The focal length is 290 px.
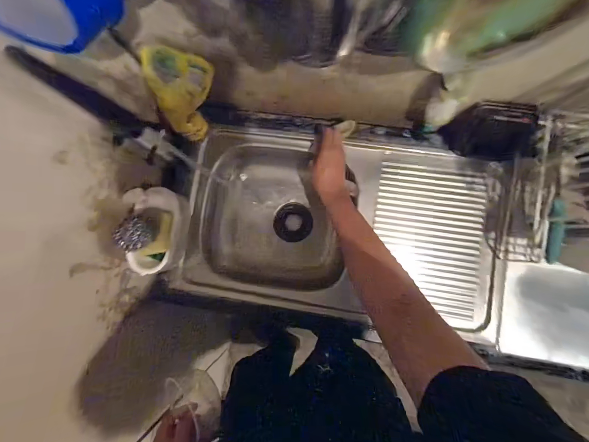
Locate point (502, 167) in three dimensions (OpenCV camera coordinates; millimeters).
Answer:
(462, -118, 640)

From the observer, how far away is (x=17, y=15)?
13.90 inches

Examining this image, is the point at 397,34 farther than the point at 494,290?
No

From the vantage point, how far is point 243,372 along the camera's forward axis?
591 mm

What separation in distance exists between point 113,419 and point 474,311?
895mm

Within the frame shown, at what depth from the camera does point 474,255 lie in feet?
2.16

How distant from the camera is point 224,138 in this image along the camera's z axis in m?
0.74

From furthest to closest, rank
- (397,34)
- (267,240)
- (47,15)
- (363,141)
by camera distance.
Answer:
1. (267,240)
2. (363,141)
3. (47,15)
4. (397,34)

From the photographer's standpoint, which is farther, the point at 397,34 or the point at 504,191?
the point at 504,191

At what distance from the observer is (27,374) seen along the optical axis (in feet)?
1.78

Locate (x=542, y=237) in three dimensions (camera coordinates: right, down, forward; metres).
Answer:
(0.445, 0.030, 0.516)

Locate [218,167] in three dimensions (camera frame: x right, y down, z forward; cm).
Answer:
(-20.0, -14.1, 75.2)

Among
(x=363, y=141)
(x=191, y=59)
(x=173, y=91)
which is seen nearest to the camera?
(x=191, y=59)

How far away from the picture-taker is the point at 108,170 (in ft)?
1.86

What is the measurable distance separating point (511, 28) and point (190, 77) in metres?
0.54

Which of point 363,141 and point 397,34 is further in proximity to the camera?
point 363,141

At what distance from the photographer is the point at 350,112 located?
67.3 cm

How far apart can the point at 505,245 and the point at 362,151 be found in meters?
0.38

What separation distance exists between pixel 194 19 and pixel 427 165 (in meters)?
0.59

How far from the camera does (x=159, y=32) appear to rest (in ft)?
1.68

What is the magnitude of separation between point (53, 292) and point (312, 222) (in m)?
0.59

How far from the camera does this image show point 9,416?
20.14 inches
